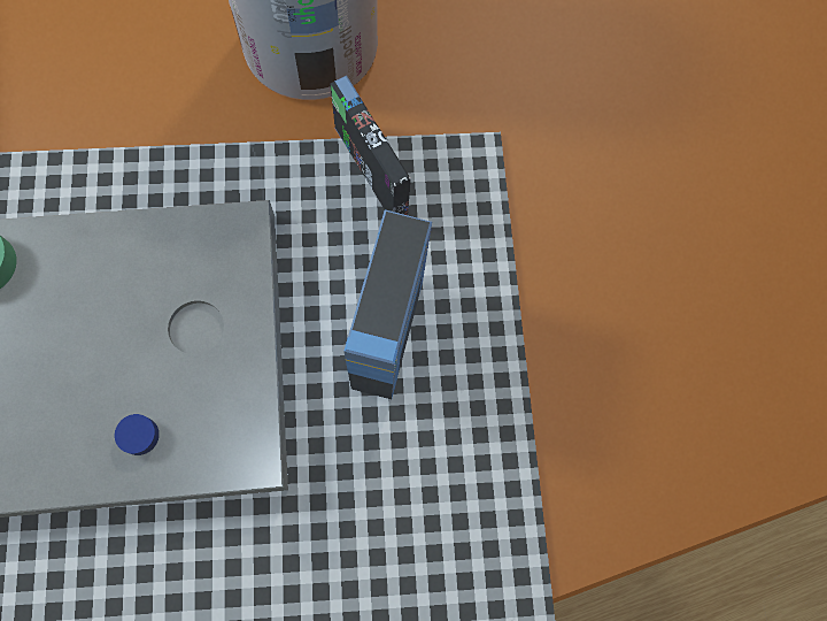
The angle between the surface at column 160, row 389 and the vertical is 90 degrees.
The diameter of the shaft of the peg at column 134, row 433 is 1.5 centimetres.
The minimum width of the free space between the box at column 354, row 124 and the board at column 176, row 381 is 4.5 centimetres.
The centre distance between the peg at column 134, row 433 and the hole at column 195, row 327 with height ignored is 4.9 centimetres.
